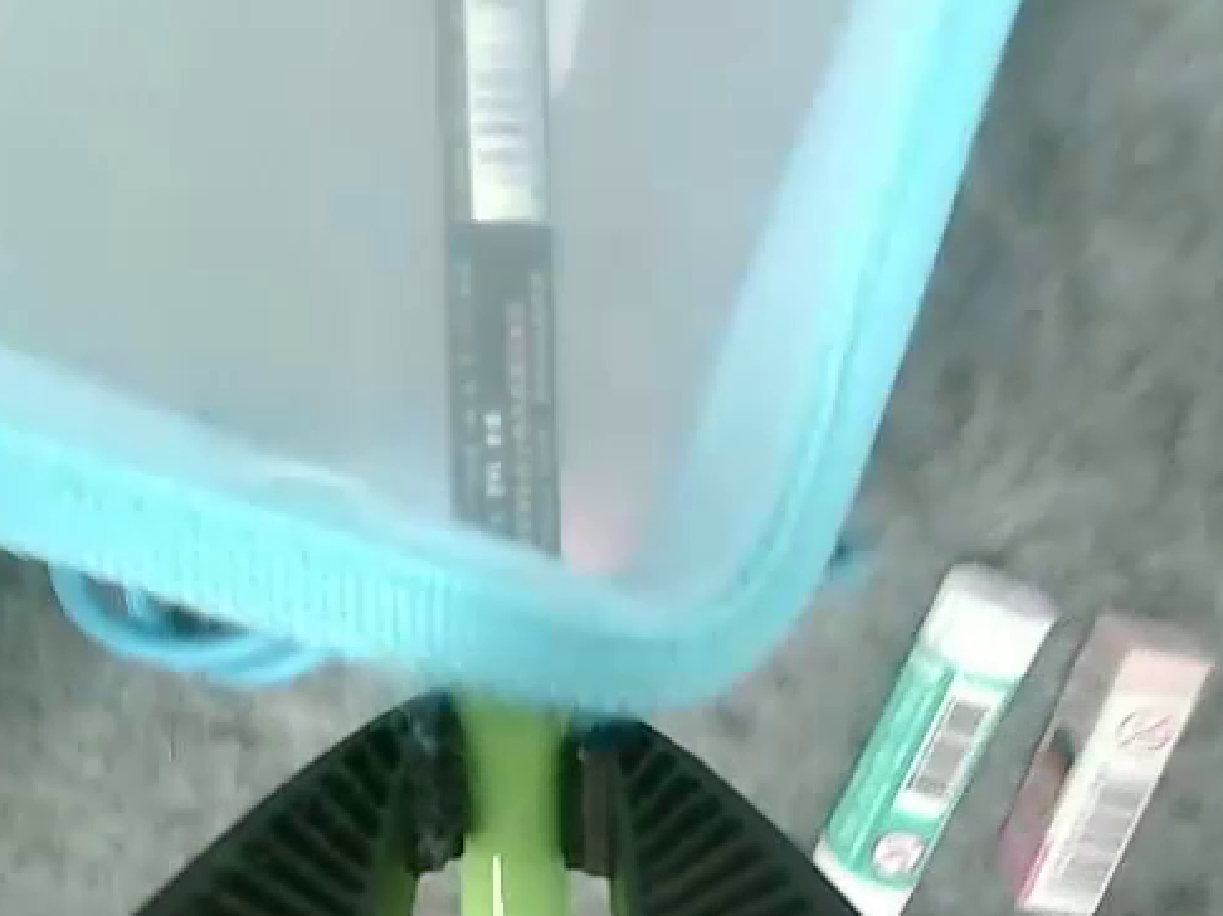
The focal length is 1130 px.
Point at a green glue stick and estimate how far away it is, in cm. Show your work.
Location: (982, 632)
Opposite edges: (879, 721), (972, 769)
Span in pixels = sqrt((972 - 879)**2 + (769 - 721)**2) = 105 px
Physical span ~ 1.8 cm
Depth = focal length * physical span / span in pixels = 1130 * 1.8 / 105 = 19.4 cm
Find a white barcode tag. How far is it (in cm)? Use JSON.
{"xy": [942, 763], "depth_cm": 20.4}
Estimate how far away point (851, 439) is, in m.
0.119
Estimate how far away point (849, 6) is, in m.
0.167
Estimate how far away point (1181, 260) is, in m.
0.186
